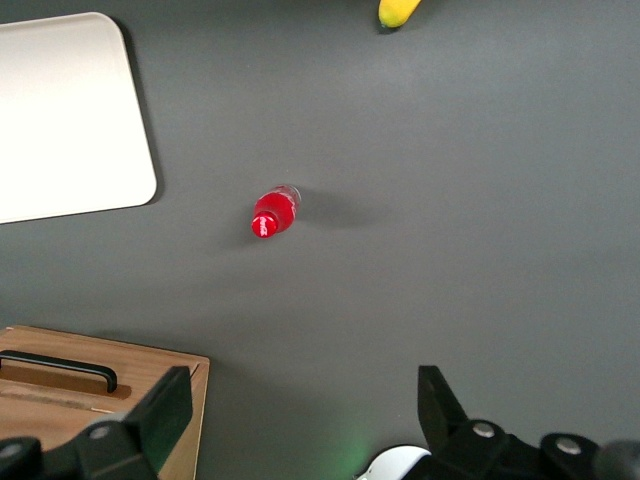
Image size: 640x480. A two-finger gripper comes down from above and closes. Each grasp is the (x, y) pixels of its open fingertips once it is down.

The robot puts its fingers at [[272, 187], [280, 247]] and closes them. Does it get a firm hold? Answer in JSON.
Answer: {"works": true}

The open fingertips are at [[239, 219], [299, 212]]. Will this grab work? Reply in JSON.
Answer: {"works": true}

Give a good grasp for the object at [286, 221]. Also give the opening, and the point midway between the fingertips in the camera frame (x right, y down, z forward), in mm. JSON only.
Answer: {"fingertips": [[240, 201], [299, 234]], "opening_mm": 76, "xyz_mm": [-62, -26, 443]}

